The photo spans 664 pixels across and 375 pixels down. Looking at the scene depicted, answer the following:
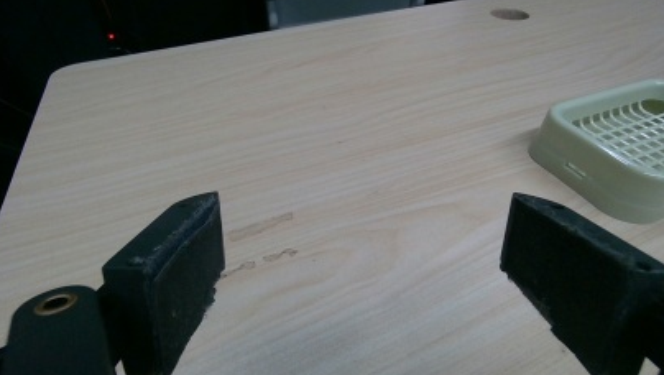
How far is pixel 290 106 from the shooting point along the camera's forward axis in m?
0.321

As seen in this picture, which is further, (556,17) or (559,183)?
(556,17)

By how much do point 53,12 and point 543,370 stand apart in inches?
48.85

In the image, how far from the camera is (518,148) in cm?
26.9

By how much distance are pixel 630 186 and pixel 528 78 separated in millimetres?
182

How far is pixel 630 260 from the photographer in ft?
0.213

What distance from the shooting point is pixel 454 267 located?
195mm

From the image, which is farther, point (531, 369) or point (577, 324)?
point (531, 369)

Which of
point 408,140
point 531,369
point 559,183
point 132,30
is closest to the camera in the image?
point 531,369

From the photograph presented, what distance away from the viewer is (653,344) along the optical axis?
0.064 m

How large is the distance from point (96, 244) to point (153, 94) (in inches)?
7.19

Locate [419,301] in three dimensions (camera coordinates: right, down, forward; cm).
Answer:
(4.5, 5.8, 18.1)

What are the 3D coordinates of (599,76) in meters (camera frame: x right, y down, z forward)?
(0.264, -0.110, 0.350)

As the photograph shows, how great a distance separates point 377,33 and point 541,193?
29.3cm

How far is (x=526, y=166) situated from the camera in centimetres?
25.4

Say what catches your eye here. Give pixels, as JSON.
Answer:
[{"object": "tray", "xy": [622, 153]}]

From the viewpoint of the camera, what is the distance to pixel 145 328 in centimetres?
6.5

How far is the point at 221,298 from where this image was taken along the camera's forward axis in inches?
7.28
